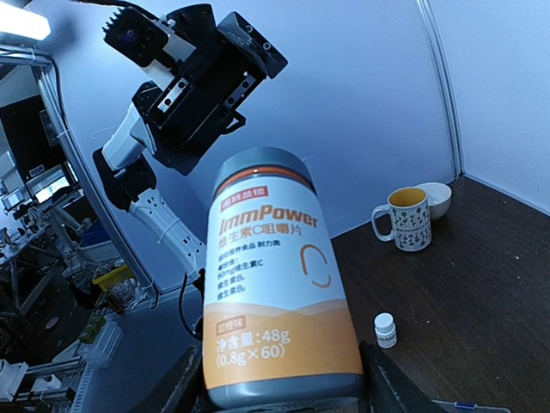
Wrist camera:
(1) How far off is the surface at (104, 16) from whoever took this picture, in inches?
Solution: It's about 20 inches away.
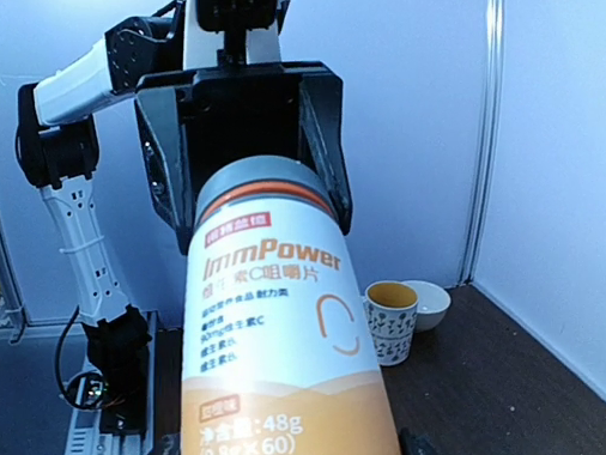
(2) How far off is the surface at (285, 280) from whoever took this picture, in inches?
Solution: It's about 4 inches away.
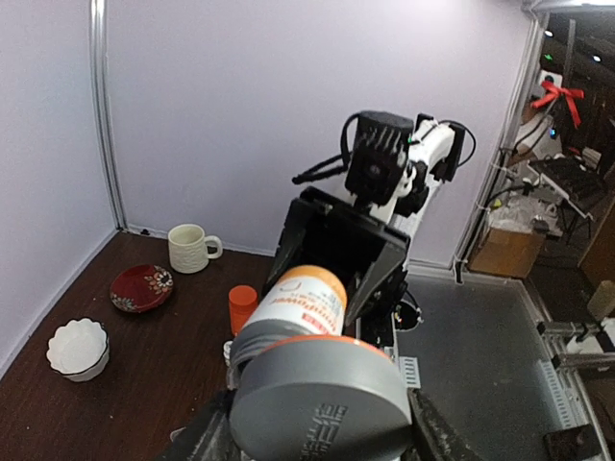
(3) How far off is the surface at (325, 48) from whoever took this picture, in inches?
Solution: It's about 24 inches away.
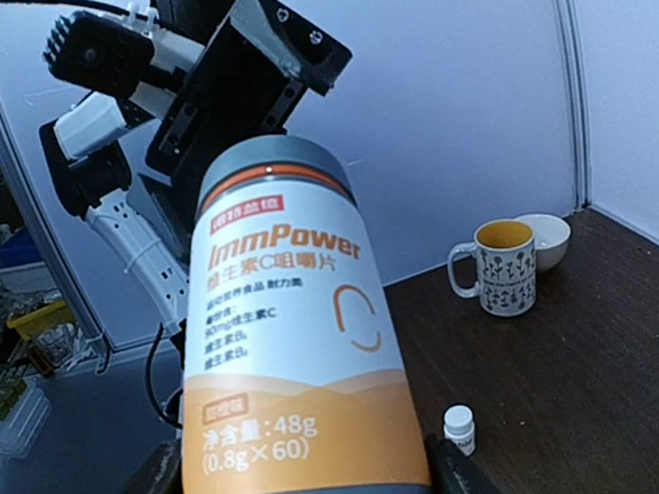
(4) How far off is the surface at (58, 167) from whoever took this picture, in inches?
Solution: It's about 19 inches away.
